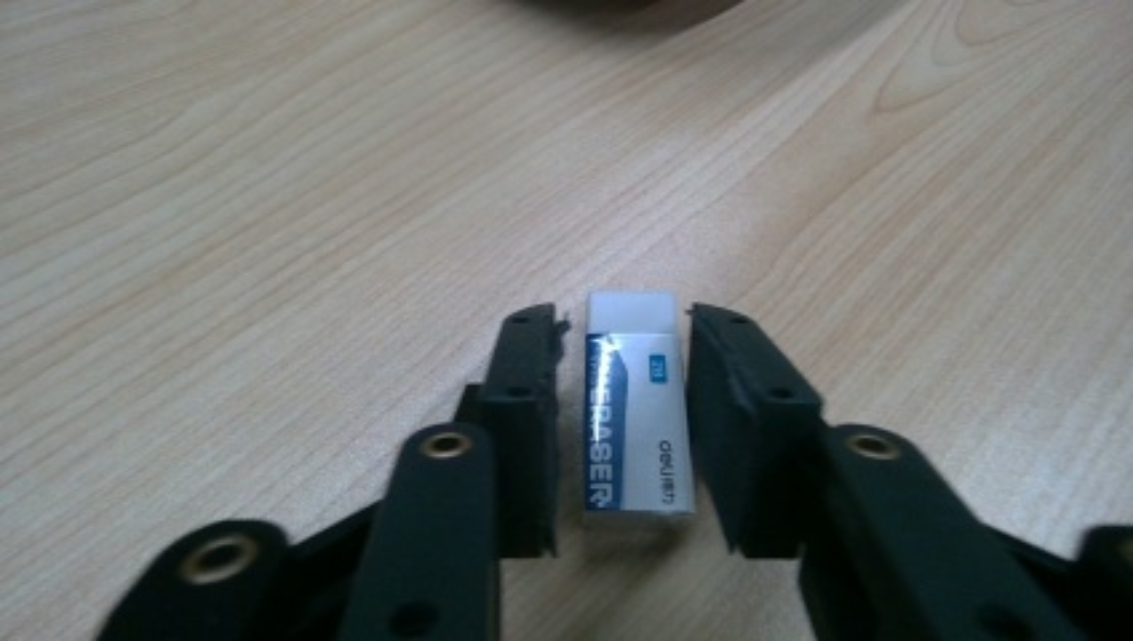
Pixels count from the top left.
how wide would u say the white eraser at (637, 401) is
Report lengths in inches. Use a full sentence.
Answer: The true width of the white eraser at (637, 401) is 0.6 inches.
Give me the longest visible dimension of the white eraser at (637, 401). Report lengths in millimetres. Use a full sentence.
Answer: At full length, the white eraser at (637, 401) measures close to 37 millimetres.
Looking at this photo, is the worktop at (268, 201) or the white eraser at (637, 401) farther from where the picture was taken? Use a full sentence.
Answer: Of the worktop at (268, 201) and the white eraser at (637, 401), the one sitting further away is the worktop.
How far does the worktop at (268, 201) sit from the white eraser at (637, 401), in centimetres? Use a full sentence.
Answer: distance from the white eraser at (637, 401) to the worktop at (268, 201) is roughly 10.6 centimetres
